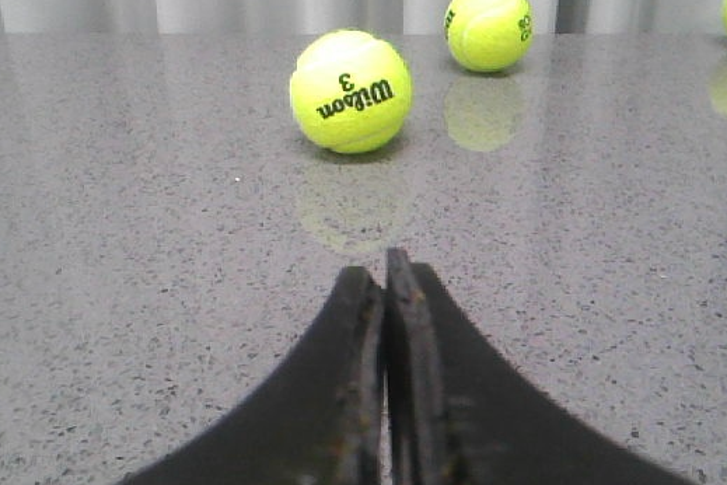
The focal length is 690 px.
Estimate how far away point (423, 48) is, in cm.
59.8
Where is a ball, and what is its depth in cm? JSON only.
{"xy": [350, 80], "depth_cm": 35.1}
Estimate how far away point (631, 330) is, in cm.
24.6
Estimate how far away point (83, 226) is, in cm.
31.1
